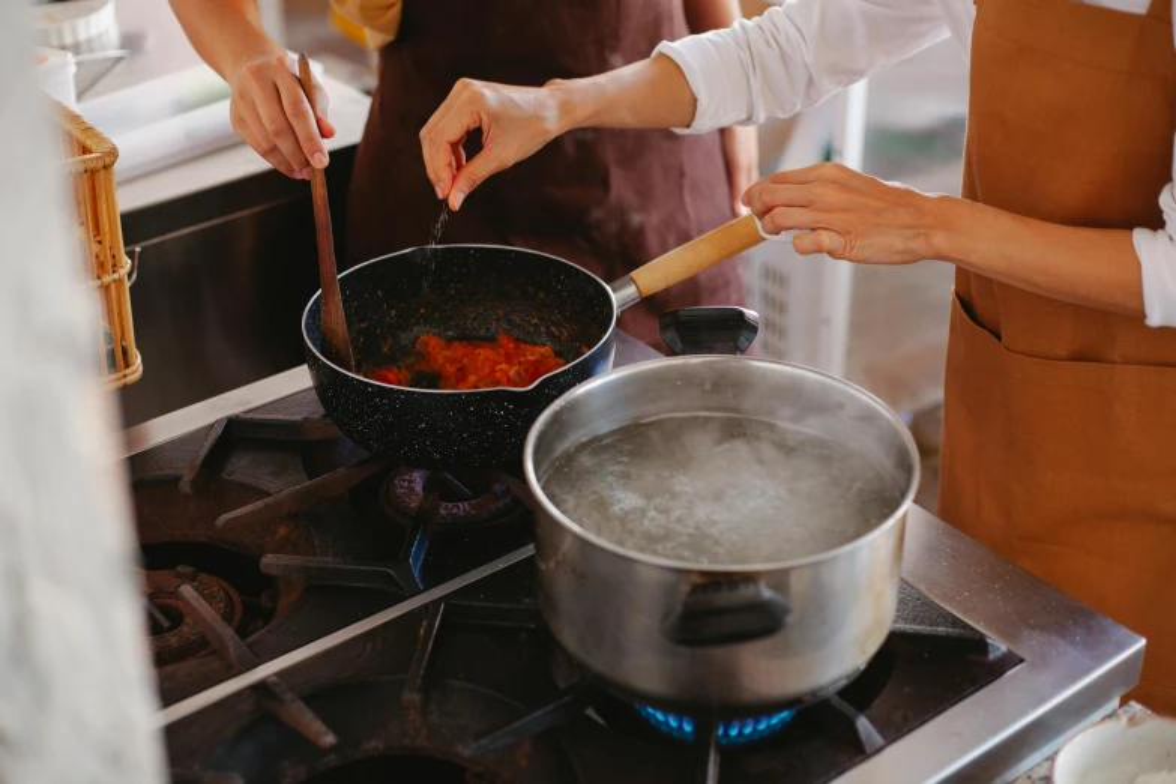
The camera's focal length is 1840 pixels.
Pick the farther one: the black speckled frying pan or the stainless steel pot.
The black speckled frying pan.

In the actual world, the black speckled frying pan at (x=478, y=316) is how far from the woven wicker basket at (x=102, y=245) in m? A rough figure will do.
0.3 m.

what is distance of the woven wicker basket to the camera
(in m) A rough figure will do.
1.4 m.

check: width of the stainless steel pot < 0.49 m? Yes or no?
Yes.

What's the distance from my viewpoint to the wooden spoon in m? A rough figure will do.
1.4 m.

